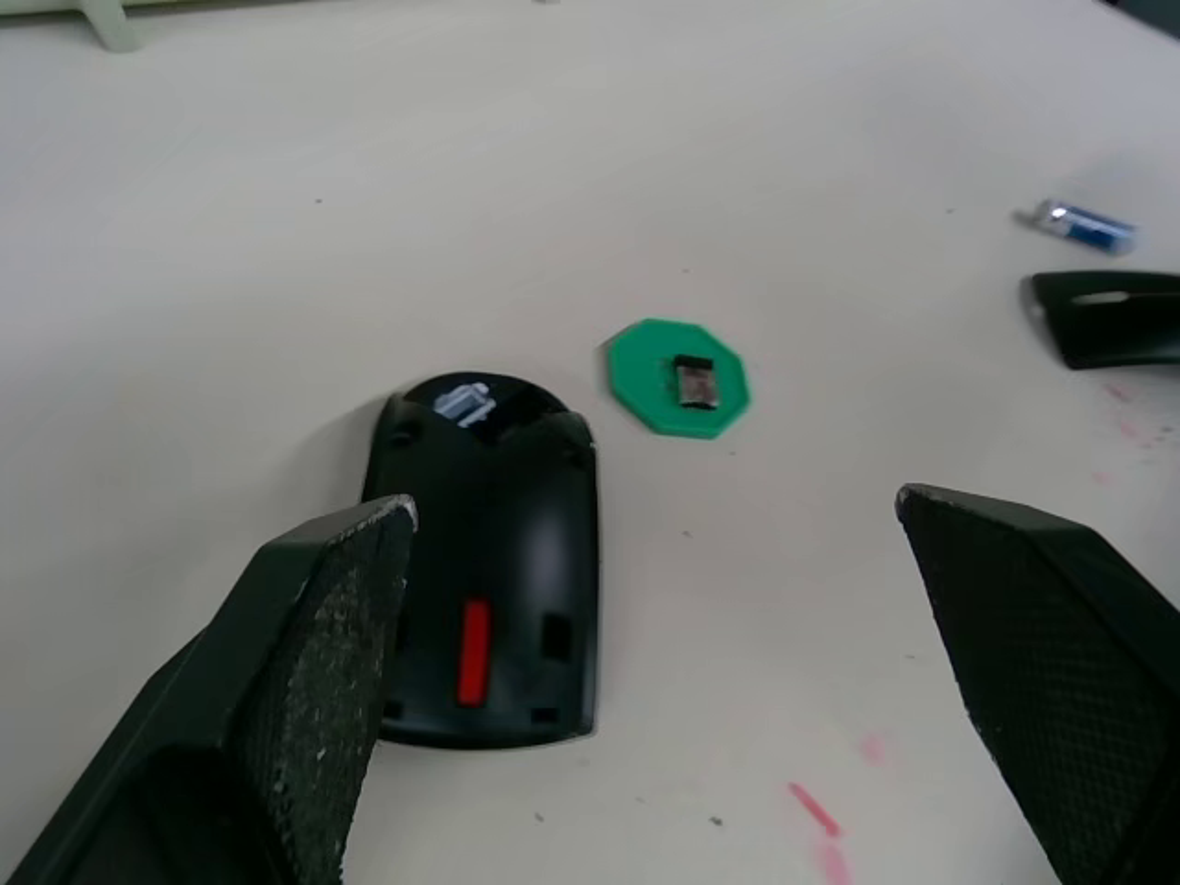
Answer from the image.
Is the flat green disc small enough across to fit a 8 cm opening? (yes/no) Yes
